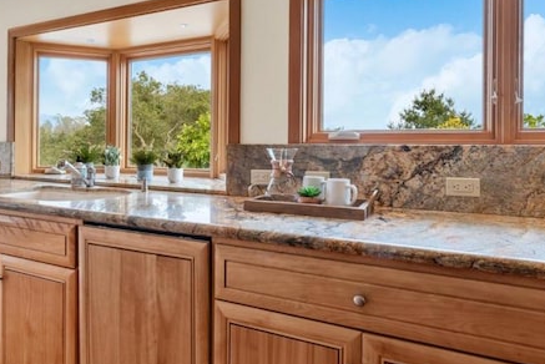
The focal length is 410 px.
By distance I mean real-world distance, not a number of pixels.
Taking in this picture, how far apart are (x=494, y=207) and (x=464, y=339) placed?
678mm

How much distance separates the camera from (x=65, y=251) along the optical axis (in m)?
1.57

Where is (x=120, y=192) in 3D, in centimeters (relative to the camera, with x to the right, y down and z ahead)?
(-83, 5, 223)

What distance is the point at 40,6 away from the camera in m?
2.56

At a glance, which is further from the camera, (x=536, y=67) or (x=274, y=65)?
(x=274, y=65)

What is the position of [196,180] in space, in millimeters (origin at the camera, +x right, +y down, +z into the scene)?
(-455, -16, 2431)

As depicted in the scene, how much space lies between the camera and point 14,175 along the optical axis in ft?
9.08

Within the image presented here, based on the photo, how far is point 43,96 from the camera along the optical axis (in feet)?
9.37

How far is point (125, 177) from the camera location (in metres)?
2.58

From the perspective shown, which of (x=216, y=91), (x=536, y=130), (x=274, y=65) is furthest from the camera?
(x=216, y=91)

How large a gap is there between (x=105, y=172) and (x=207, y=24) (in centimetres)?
113

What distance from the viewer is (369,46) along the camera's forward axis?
179 cm

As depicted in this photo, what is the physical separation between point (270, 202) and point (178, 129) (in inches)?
50.6

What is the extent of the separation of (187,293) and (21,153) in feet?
6.98

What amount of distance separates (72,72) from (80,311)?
1944 mm

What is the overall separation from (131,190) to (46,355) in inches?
36.0

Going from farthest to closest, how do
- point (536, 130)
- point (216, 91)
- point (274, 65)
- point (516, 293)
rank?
point (216, 91)
point (274, 65)
point (536, 130)
point (516, 293)

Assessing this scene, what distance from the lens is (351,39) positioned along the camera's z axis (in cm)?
182

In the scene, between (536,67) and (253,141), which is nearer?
(536,67)

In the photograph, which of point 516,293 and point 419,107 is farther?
point 419,107

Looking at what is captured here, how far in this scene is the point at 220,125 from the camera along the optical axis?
2.42 m

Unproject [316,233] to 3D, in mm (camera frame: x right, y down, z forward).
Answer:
(120, 141, 1149)

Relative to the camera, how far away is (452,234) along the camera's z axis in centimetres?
116
